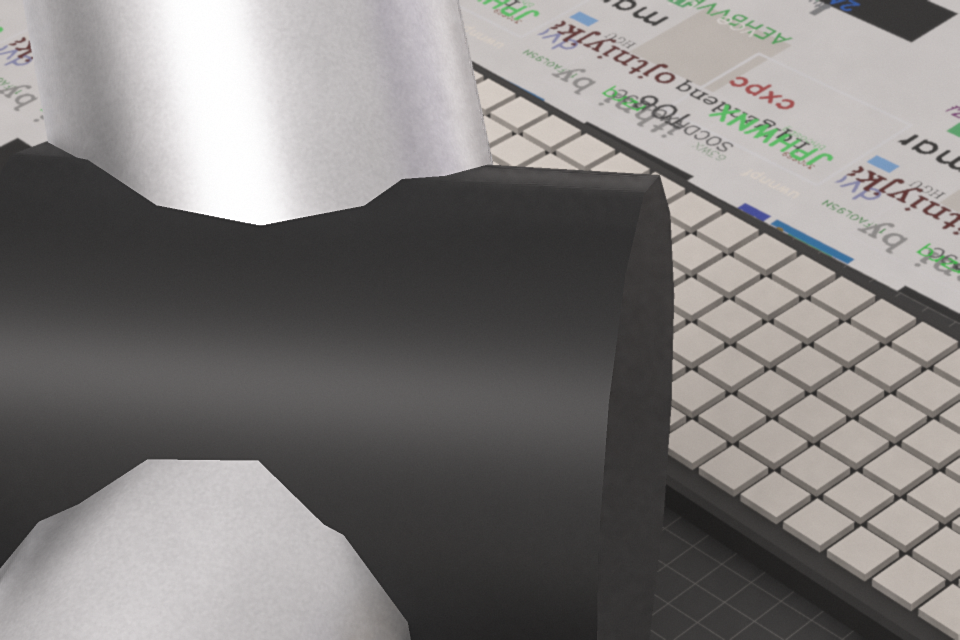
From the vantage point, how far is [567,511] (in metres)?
0.405

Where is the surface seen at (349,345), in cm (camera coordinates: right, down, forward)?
(-2.0, 0.4, 41.4)

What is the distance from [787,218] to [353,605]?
79.71 inches

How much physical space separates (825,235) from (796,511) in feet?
4.961

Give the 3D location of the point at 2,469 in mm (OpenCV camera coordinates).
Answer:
(-73, 23, 420)

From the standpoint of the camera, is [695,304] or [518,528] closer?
[518,528]

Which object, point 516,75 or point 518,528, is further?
point 516,75

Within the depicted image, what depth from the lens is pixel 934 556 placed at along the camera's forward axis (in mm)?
869

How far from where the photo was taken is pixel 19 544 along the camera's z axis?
0.422 m

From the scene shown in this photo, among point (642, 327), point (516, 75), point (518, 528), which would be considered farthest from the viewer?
point (516, 75)

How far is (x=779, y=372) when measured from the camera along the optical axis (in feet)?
3.114

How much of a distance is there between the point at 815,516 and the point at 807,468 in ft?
0.078

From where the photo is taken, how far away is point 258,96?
1.423ft

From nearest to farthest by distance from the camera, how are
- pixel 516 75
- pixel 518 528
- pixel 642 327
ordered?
pixel 518 528 < pixel 642 327 < pixel 516 75

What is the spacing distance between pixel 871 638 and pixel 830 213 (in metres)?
1.575

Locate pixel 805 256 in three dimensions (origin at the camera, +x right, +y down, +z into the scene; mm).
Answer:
(118, -23, 999)

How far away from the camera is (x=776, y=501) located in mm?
893

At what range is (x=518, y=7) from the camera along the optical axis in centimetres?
271.5

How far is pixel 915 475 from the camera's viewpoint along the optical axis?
0.900 meters

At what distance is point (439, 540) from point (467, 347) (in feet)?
0.095

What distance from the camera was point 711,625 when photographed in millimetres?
873

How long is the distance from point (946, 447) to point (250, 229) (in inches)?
20.52
